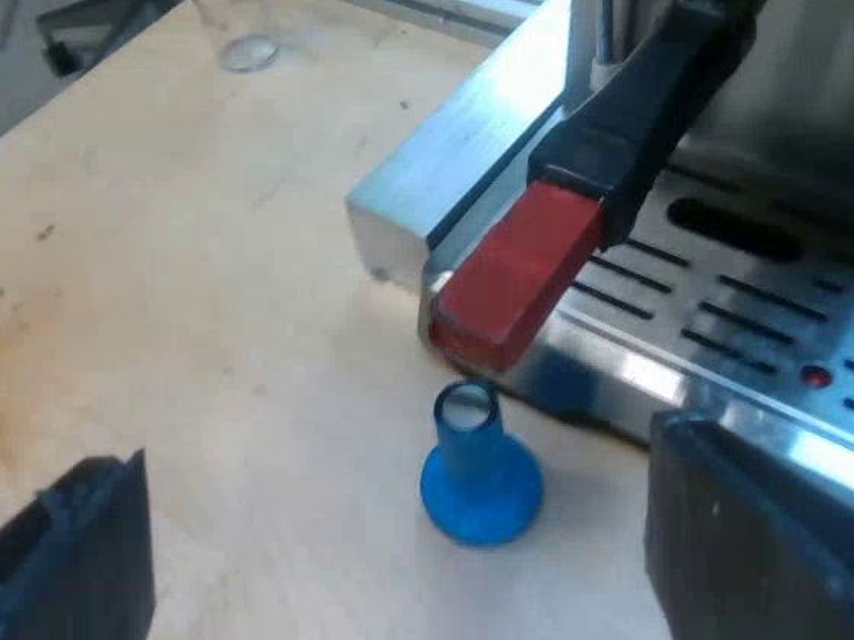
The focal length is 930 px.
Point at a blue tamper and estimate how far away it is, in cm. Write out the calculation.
Position in the image: (481, 480)
Opposite edges: (428, 456), (542, 475)
Span in pixels = sqrt((542 - 428)^2 + (475 - 456)^2) = 116 px
Real span ≈ 4.7 cm
Depth = focal length * real span / span in pixels = 930 * 4.7 / 116 = 37.7 cm
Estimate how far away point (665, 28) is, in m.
0.251
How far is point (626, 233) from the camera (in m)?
0.233
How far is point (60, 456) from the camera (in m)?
0.441
